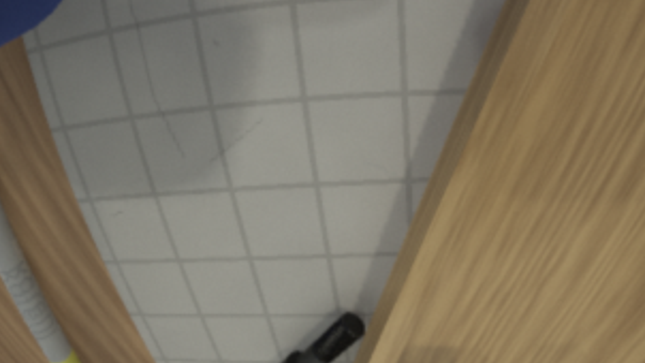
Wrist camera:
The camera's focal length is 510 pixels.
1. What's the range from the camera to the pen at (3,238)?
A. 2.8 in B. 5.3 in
B
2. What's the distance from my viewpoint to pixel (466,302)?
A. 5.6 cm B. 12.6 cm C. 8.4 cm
B
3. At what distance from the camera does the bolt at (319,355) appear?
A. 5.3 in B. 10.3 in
A
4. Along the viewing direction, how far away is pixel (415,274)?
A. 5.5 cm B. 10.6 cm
B
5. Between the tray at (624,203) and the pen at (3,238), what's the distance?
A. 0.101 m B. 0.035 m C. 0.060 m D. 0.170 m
D
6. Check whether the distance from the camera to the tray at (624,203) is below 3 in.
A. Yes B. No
B
